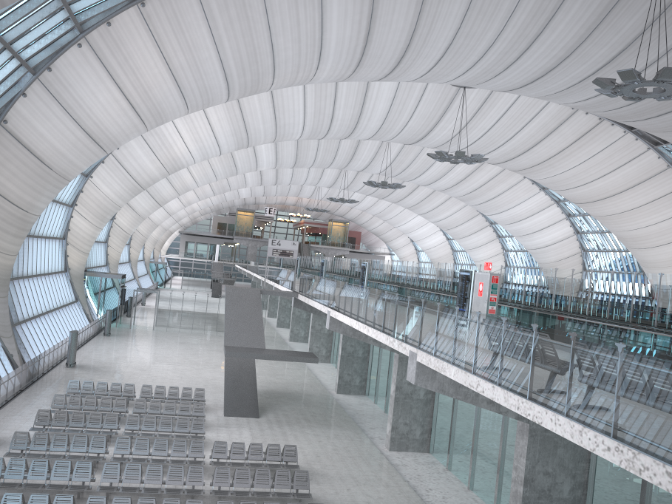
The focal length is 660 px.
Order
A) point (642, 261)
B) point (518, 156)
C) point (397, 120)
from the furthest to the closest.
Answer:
point (642, 261) → point (518, 156) → point (397, 120)

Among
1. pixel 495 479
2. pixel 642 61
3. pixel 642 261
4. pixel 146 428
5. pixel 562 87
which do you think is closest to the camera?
pixel 495 479

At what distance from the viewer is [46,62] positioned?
2361 cm

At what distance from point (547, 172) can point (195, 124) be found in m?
28.0

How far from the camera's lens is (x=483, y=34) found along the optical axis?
29013 millimetres

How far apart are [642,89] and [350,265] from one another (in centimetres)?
2788

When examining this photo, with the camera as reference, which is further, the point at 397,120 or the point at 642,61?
the point at 397,120

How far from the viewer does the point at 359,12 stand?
88.0 feet

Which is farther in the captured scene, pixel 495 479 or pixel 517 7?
pixel 517 7

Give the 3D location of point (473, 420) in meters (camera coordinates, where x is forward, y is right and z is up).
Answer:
(21.11, 4.43, -5.45)

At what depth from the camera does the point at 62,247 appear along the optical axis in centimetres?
4436

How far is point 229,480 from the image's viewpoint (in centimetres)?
1732

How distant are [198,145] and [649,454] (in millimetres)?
42039

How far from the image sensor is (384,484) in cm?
2012

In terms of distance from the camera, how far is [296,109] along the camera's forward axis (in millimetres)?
45031

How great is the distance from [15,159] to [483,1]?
1993 cm

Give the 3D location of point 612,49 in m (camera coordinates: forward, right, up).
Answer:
(29.99, 12.54, 9.17)

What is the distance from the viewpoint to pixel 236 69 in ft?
92.4

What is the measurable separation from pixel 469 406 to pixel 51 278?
29465mm

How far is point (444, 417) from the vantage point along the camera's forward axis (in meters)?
23.5

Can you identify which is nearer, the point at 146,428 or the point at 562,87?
the point at 146,428

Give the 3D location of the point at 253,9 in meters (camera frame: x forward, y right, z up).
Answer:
(25.30, -3.19, 9.31)

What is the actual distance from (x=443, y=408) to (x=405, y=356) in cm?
230
